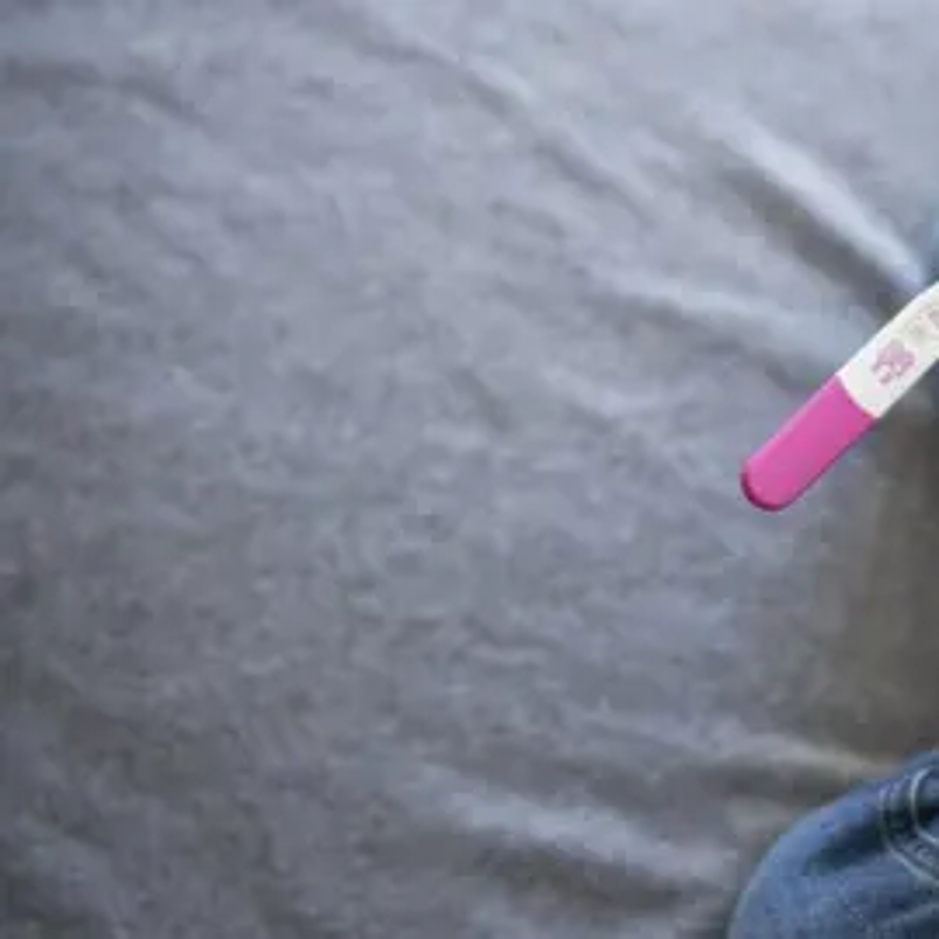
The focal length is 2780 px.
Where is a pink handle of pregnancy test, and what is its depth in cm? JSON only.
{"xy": [805, 446], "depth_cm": 87.8}
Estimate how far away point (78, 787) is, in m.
0.94
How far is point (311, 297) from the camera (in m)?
1.01
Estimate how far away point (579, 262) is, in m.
1.03
